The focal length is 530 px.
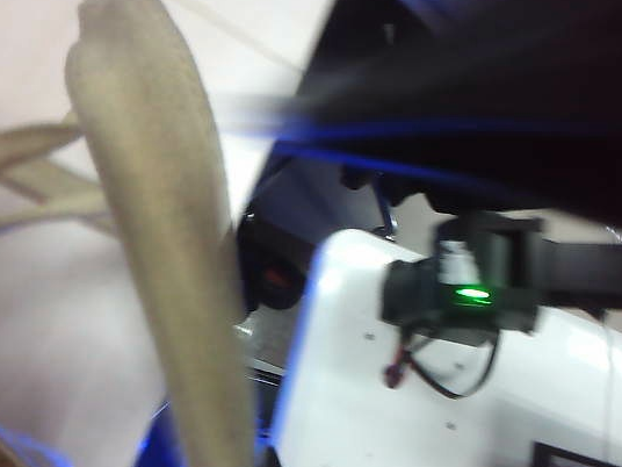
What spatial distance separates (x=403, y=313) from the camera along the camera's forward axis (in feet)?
1.319

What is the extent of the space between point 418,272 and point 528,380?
20.8 centimetres

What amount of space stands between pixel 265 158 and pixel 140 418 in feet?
0.692

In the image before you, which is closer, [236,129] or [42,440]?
[42,440]

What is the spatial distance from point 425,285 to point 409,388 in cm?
12.6

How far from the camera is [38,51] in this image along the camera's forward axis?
36.0cm

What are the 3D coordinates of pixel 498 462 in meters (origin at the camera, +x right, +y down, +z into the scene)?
(0.161, 0.197, 0.455)

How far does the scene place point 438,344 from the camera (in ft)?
1.494

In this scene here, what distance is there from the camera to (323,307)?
0.418 metres

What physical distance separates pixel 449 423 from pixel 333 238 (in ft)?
0.602

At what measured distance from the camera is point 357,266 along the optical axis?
0.439m

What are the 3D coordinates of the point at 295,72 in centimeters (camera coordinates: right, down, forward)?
(-1.3, -13.7, 45.1)

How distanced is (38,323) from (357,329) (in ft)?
0.759

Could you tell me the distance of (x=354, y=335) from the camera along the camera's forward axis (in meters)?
0.423

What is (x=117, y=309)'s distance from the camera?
344 millimetres

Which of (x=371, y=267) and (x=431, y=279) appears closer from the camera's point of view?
(x=431, y=279)

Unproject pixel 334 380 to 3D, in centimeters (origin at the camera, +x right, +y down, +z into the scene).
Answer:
(1.8, 11.4, 40.7)

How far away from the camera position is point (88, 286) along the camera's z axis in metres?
0.339

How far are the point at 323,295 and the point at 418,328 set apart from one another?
0.078 meters

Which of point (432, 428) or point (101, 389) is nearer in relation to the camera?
point (101, 389)

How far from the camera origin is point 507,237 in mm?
332
